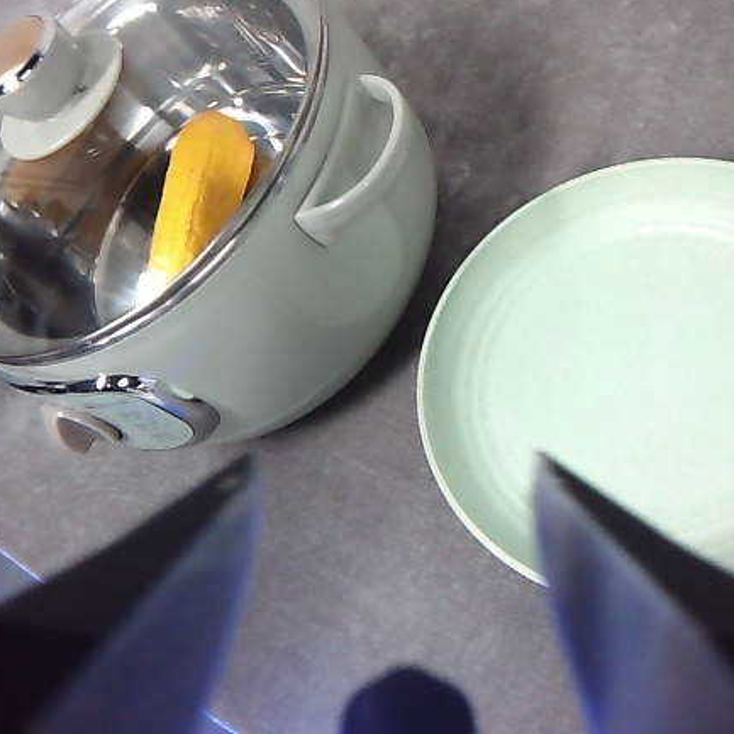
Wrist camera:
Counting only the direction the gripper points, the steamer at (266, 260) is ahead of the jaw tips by 18.9cm.
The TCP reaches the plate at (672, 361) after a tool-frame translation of 12.2cm to the right, 6.5cm down and 19.4cm forward.
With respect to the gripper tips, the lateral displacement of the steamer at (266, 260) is 5.3cm to the left.
